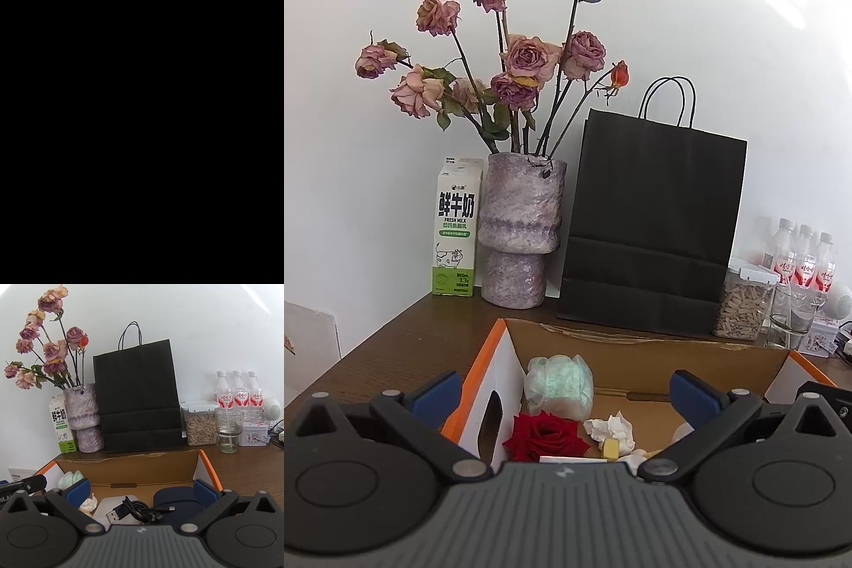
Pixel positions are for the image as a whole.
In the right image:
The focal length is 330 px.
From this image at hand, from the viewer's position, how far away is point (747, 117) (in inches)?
19.67

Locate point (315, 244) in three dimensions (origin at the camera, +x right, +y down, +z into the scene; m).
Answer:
(-0.628, -0.103, 0.631)

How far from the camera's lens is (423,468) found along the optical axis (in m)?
0.053

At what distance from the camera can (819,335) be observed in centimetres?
46.1

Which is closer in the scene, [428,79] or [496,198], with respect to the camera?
[428,79]

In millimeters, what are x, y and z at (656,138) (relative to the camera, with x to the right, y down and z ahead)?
(133, -220, 446)

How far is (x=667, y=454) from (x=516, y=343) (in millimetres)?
252

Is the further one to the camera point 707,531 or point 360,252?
point 360,252

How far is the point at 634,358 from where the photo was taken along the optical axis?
309 mm

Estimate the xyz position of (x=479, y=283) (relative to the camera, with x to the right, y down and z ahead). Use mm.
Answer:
(-159, -2, 572)

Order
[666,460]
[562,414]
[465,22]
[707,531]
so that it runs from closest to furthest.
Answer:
[707,531], [666,460], [562,414], [465,22]

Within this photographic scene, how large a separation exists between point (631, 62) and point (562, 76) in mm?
202

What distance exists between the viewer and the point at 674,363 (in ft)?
1.020

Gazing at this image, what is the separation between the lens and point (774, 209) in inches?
21.31

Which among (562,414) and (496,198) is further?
(496,198)

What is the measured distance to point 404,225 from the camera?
60.5cm

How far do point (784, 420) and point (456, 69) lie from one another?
68.9 cm

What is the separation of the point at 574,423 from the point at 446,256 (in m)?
0.384

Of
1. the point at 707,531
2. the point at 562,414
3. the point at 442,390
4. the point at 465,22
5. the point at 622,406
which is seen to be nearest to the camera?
the point at 707,531

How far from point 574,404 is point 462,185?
388mm

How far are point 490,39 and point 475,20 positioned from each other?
0.069 m

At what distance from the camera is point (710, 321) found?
0.491 meters

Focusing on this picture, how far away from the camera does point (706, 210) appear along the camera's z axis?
451 millimetres
